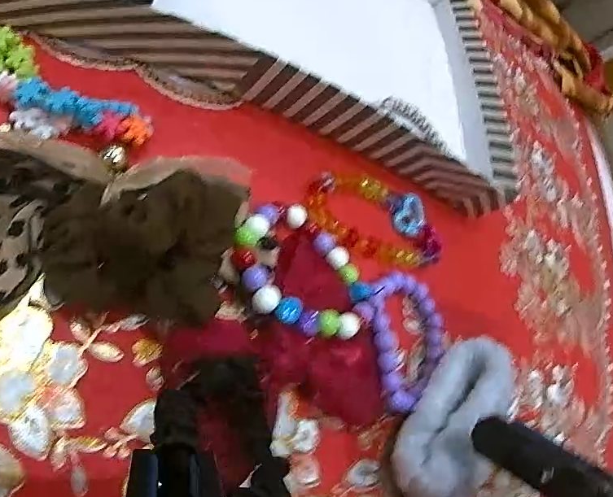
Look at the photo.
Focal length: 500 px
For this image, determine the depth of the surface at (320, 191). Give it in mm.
Its depth is about 239 millimetres.
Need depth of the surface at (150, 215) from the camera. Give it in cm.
Roughly 13.9 centimetres.
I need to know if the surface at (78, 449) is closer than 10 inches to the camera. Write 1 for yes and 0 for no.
1
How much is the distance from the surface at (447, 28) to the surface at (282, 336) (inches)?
About 13.3 inches apart.
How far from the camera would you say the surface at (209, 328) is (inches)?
It's 6.7 inches away.
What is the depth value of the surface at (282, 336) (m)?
Around 0.183 metres.
